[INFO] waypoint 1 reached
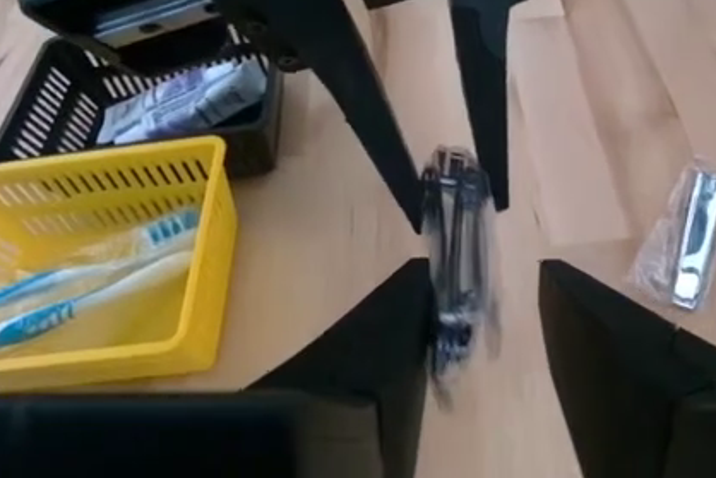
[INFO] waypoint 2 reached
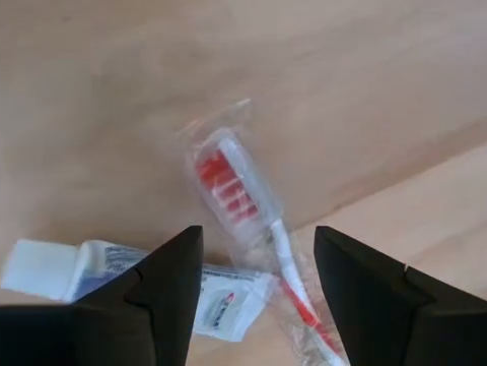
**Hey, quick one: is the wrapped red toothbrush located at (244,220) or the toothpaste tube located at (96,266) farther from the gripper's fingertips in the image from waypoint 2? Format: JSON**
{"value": "toothpaste tube"}

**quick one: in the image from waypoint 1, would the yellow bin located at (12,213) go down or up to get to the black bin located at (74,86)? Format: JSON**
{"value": "up"}

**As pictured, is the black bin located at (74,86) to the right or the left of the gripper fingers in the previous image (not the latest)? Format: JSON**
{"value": "left"}

